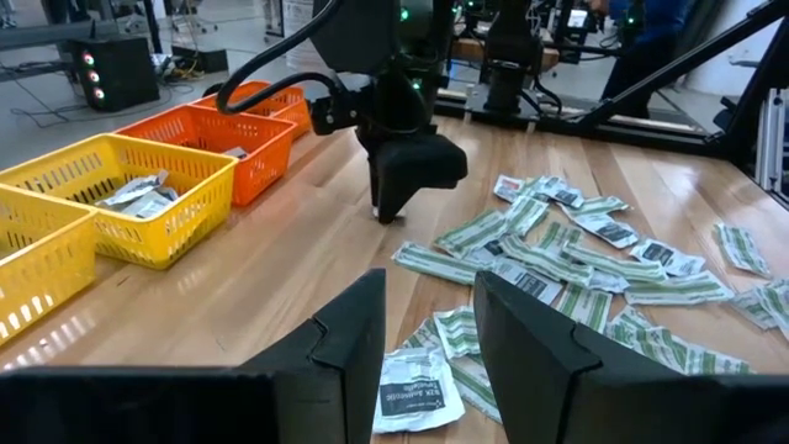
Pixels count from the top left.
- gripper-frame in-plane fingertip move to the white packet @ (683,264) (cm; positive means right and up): (25.7, -10.5)
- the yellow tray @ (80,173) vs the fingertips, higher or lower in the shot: higher
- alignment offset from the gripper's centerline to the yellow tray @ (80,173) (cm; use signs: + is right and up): (-30.4, -2.4)
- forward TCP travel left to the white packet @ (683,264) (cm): 24.0
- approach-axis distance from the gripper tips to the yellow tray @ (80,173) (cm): 26.2
